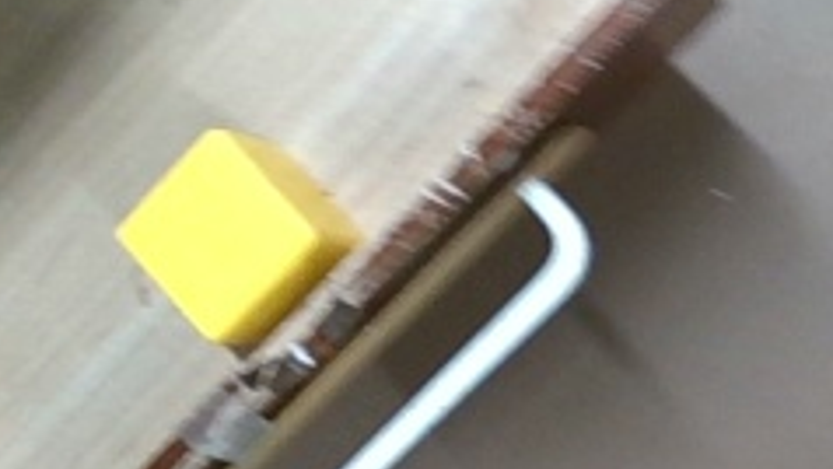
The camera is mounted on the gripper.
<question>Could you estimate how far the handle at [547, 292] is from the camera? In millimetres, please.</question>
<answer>416 mm.</answer>
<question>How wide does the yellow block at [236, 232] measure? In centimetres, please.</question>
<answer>6 cm.</answer>
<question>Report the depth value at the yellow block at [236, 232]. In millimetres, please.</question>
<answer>419 mm.</answer>
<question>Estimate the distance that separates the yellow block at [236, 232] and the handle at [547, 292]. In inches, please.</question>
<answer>4 in.</answer>
